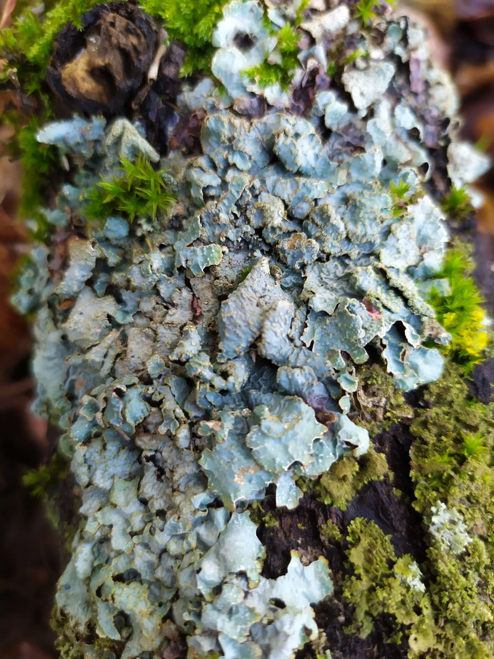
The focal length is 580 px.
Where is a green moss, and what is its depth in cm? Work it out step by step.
Pixel: (461, 309)
Edges: (455, 244), (470, 371)
Apparent span = sqrt((470 - 455)**2 + (371 - 244)**2) = 128 px
Real span ~ 1.9 cm
Distance from the camera = focal length * real span / apparent span = 580 * 1.9 / 128 = 8.6 cm
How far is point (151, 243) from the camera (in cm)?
8.5
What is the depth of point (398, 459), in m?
0.077
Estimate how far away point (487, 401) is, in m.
0.083
